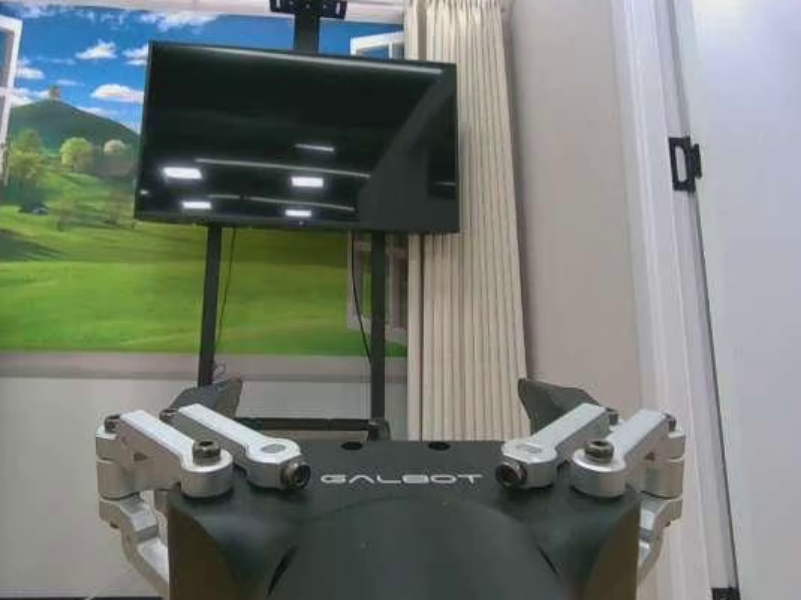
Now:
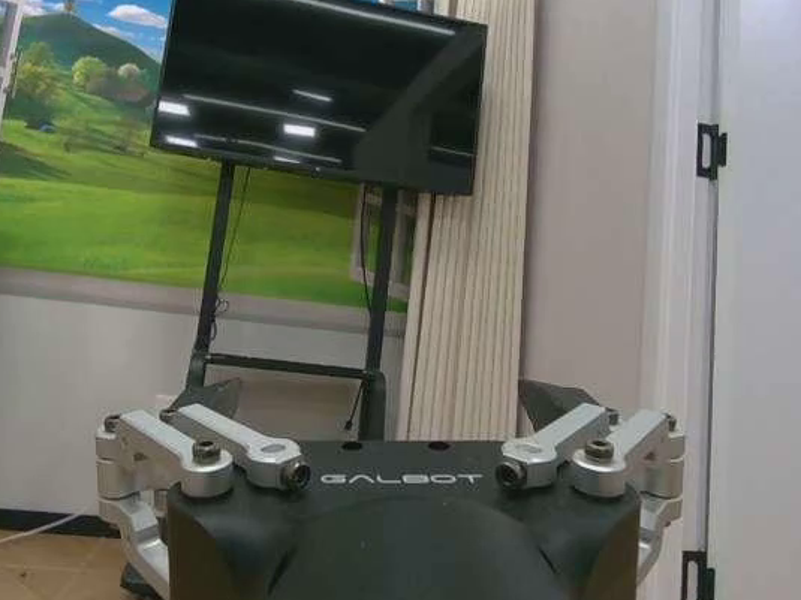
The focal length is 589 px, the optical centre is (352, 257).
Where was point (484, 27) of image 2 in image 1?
[454, 66]
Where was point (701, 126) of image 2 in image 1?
[672, 140]
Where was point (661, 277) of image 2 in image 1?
[649, 297]
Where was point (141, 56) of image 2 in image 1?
[124, 131]
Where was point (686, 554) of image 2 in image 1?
[716, 591]
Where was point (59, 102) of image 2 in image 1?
[49, 184]
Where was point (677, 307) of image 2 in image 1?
[670, 326]
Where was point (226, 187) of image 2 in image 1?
[215, 250]
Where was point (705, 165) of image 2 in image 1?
[681, 178]
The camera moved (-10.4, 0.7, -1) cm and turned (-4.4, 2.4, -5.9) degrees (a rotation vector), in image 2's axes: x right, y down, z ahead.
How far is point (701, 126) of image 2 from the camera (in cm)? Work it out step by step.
Match in image 1: (672, 140)
Lens distortion: small
Without the rotation = (672, 140) rotated by (4.4, -2.4, 5.9) degrees = (658, 128)
Shift in x = 658 - 701 = -43 px
Pixels from centre = 658 - 352 = 306 px
Depth = (focal length · move right - pixels from centre · move ahead) / shift = (589 · (-10.4) - 306 · (-1)) / (-43) = (-6125.6 - (-306)) / (-43) = -5819.6 / (-43) = 135.3 cm
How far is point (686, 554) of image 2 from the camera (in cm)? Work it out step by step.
Match in image 1: (716, 591)
Lens distortion: small
Without the rotation = (716, 591) rotated by (4.4, -2.4, 5.9) degrees = (638, 559)
Shift in x = 638 - 686 = -48 px
Pixels from centre = 638 - 352 = 286 px
Depth = (focal length · move right - pixels from centre · move ahead) / shift = (589 · (-10.4) - 286 · (-1)) / (-48) = (-6125.6 - (-286)) / (-48) = -5839.6 / (-48) = 121.7 cm
